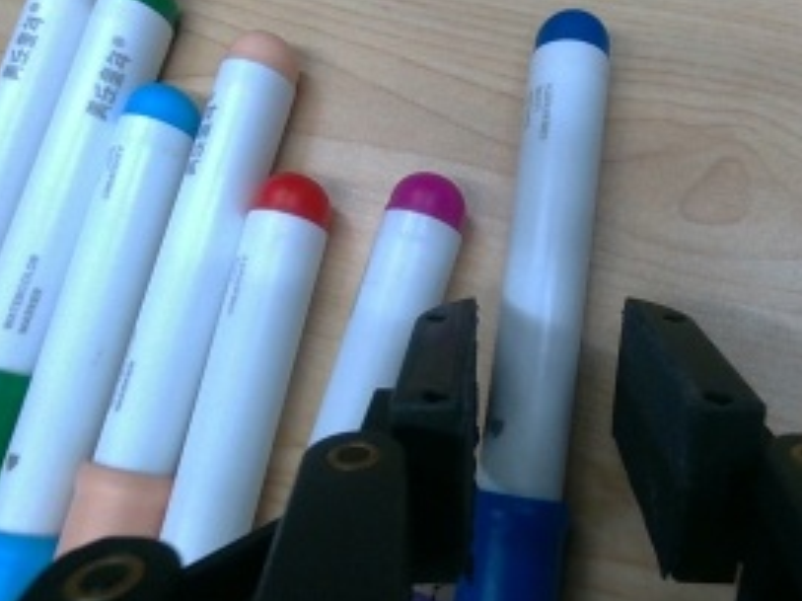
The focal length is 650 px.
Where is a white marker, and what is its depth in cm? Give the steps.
Location: (220, 469)
Edges: (207, 359), (287, 380)
Apparent span = √((287 - 207)² + (380 - 359)²) = 83 px
Real span ≈ 1.4 cm
Depth = focal length × real span / apparent span = 650 × 1.4 / 83 = 11.0 cm
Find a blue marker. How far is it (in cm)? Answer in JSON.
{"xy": [510, 593], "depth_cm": 9.7}
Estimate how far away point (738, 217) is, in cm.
12.0
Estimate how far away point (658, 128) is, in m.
0.126
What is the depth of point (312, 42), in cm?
14.1
